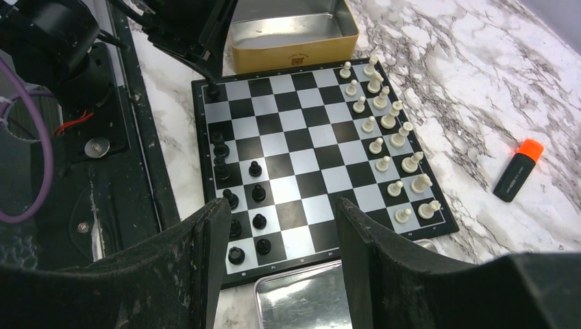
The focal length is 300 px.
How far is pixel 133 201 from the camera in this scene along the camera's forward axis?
13.84 inches

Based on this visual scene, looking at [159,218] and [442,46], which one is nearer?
[159,218]

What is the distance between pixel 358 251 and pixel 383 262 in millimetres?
25

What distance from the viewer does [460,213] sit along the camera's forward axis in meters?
0.37

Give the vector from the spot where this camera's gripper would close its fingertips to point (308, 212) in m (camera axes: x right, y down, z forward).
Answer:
(0.024, 0.034, 0.193)

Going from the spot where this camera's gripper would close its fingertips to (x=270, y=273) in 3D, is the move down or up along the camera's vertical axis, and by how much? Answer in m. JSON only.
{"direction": "down", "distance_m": 0.094}

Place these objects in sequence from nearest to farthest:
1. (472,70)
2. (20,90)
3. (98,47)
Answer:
(20,90), (98,47), (472,70)

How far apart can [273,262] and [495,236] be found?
10.77 inches

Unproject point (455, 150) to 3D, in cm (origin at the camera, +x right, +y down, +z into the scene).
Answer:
(22.9, -2.2, 41.3)

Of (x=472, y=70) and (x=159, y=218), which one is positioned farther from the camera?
(x=472, y=70)

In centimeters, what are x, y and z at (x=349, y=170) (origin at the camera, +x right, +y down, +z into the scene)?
(7.0, 0.5, 36.9)

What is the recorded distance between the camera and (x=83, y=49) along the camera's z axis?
1.046ft

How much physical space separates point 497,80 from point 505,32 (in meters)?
0.13

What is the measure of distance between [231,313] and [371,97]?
328mm

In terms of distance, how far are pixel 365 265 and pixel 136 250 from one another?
2.57 inches

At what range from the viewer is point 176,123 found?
403 millimetres

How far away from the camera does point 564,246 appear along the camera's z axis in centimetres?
36.2

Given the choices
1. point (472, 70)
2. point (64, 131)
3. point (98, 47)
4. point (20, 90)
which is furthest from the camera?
point (472, 70)

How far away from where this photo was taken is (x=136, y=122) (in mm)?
406

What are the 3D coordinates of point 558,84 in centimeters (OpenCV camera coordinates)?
(43.9, -13.5, 48.4)

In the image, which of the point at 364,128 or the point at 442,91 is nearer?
the point at 364,128

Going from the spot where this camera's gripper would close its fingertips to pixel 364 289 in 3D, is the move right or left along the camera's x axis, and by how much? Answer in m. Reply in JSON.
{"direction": "right", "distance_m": 0.027}

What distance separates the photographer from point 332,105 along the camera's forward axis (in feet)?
1.35

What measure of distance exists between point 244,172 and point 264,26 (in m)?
0.27

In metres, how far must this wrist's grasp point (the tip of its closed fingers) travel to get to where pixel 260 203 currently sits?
0.20

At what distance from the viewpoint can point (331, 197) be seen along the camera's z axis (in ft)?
1.16

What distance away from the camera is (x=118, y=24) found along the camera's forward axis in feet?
1.57
